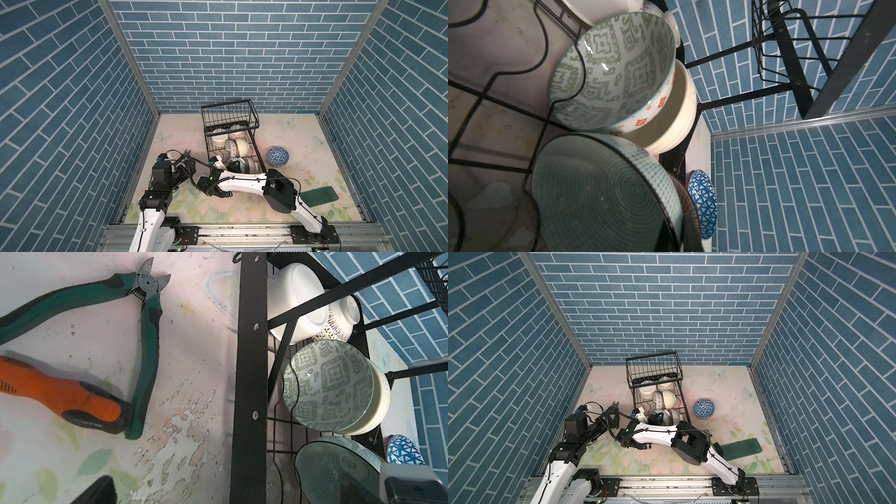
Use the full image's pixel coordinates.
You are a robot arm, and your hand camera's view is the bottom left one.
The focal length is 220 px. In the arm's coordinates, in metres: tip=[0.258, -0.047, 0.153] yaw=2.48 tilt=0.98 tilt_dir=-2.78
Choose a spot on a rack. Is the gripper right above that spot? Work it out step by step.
Rack: pixel (249, 360)
Going straight down, the gripper lands at: (120, 459)
Offset right in the picture: about 0.114 m
Offset up in the picture: about 0.093 m
Picture right, in the arm's axes = (cos(yaw), sin(yaw)) = (cos(2.48), sin(2.48)) = (-0.789, 0.614)
Picture up, in the arm's axes = (-sin(yaw), cos(yaw)) = (-0.614, -0.789)
Move = offset right * picture right + offset up * picture up = 0.114 * (-0.789, 0.614) + 0.093 * (-0.614, -0.789) = (-0.147, -0.003) m
Goal = tip + move = (0.258, -0.047) + (-0.147, -0.003) = (0.111, -0.050) m
Distance to move = sqrt((-0.147)^2 + (-0.003)^2) = 0.147 m
Lined up (within 0.02 m)? 0.147 >= 0.02, so no
